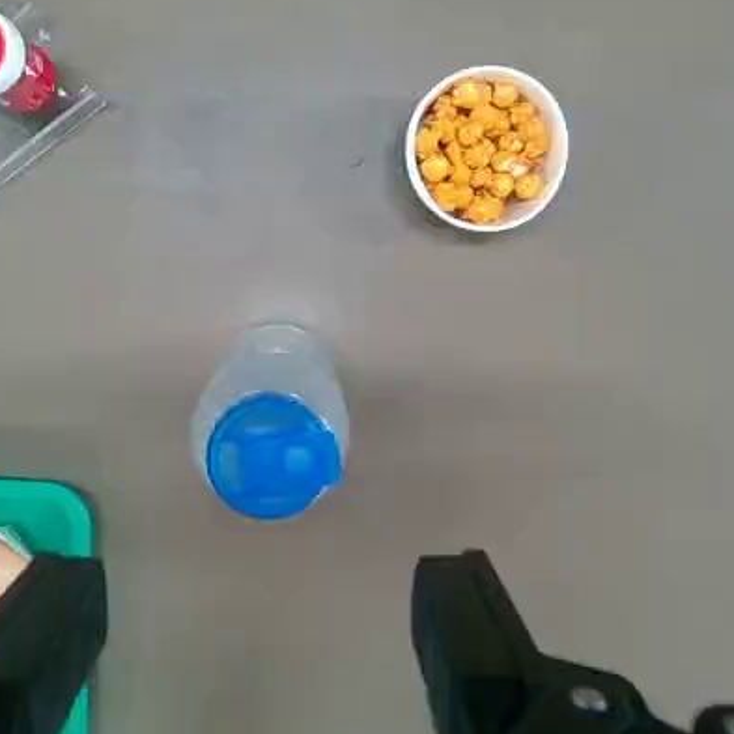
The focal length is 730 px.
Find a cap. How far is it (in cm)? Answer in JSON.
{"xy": [273, 456], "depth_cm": 35.7}
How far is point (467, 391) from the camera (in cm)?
60.8
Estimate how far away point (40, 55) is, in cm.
50.9
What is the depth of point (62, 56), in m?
0.563
